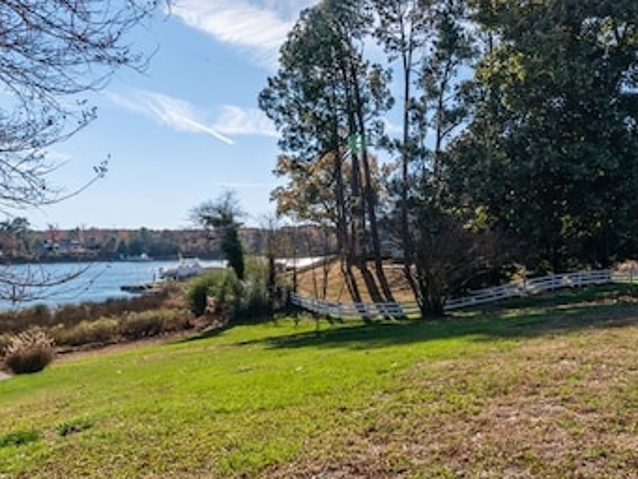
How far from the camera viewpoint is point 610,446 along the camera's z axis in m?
3.30

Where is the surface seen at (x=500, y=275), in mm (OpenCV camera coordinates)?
(7002, 1379, 20345)

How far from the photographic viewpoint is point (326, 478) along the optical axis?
11.3ft

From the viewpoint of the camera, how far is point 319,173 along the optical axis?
985 inches

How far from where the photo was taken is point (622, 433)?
348cm

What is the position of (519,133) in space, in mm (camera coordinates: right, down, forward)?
(4866, -2567, 12659)

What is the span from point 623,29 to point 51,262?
13727mm

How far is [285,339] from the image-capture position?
14354mm

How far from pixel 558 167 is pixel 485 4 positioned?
7.13m

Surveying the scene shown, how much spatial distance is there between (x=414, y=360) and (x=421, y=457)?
342 cm

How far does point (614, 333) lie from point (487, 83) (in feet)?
30.2

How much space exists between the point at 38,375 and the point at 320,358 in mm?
8294

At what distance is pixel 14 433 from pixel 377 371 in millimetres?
3718

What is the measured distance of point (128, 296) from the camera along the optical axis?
24785 millimetres

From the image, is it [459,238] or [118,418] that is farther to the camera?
[459,238]

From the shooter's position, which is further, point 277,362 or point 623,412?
point 277,362

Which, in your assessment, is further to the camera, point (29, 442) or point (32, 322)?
point (32, 322)

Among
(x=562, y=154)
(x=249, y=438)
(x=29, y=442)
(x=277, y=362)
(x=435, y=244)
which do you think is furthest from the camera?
(x=435, y=244)

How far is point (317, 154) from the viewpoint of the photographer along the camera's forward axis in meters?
23.3

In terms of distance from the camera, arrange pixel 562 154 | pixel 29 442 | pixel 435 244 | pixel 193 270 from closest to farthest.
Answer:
pixel 29 442 < pixel 562 154 < pixel 435 244 < pixel 193 270

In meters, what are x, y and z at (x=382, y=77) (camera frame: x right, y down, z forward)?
(2.82, -7.01, 23.19)

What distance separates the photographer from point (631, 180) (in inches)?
432

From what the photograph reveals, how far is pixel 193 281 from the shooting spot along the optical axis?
23.5 metres
